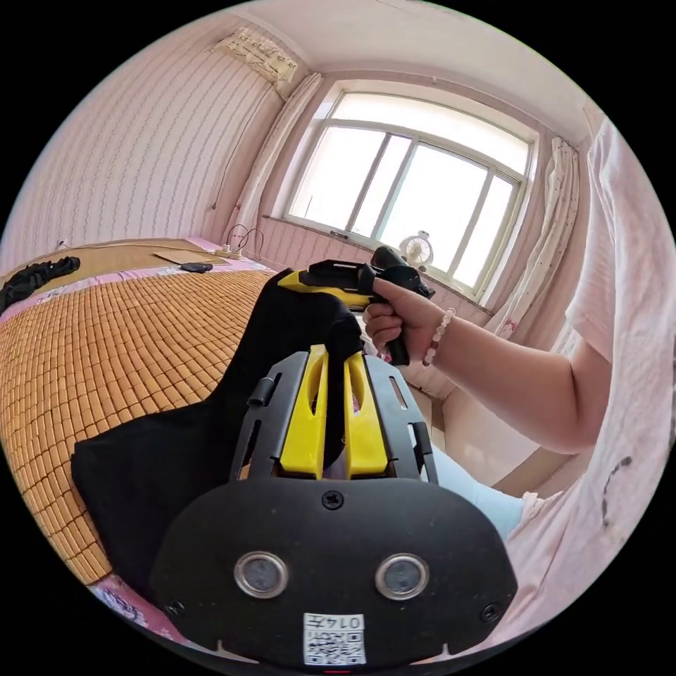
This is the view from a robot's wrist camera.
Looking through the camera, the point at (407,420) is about 0.08 metres away.
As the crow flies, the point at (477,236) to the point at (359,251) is 1.09 metres.
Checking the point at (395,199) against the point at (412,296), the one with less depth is the point at (412,296).
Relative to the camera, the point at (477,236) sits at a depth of 1.35 metres.
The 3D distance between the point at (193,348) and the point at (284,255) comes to 1.69 metres.
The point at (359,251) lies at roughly 1.62 metres from the camera.
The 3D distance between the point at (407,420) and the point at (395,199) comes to 1.96 metres.
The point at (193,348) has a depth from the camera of 0.38 metres.
